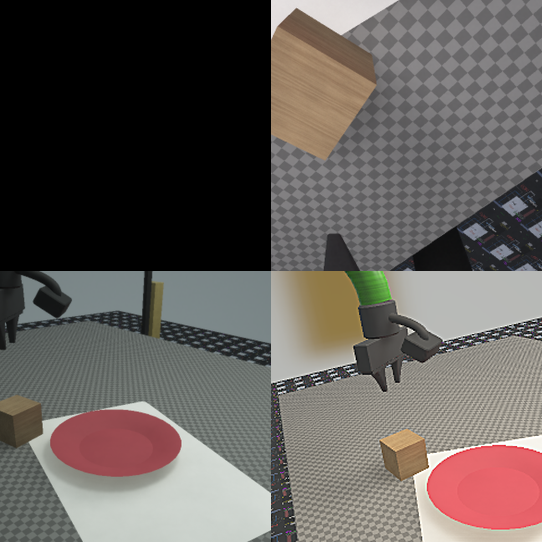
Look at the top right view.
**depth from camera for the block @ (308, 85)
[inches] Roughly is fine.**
7 inches

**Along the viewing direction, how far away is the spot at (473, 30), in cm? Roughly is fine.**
24 centimetres

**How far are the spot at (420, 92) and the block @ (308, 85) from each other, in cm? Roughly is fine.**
10 centimetres

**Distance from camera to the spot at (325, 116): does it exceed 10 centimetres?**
yes

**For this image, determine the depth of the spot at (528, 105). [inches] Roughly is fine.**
11 inches

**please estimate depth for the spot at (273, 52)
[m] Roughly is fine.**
0.16 metres

